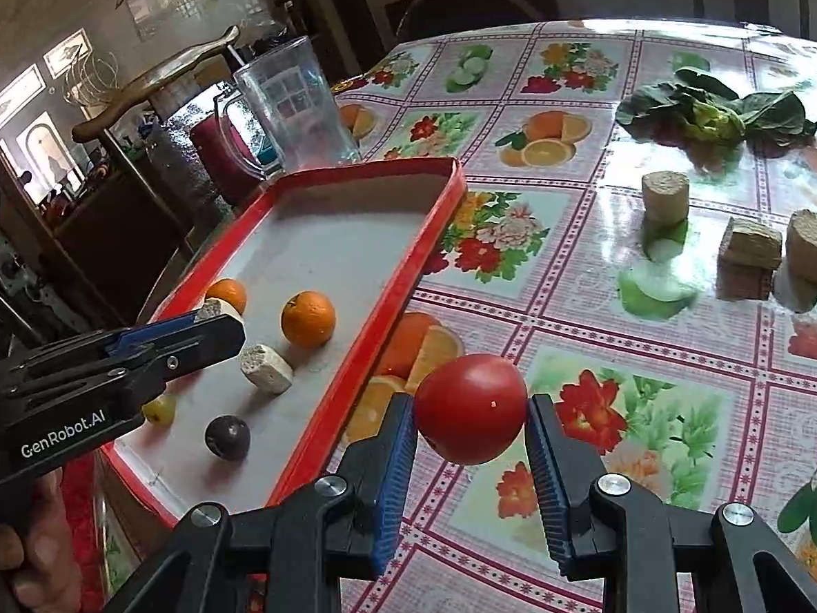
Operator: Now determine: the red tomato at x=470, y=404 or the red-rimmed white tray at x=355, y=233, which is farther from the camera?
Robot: the red-rimmed white tray
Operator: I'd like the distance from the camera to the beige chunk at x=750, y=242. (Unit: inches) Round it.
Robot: 7 inches
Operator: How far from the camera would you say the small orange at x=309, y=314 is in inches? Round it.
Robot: 9 inches
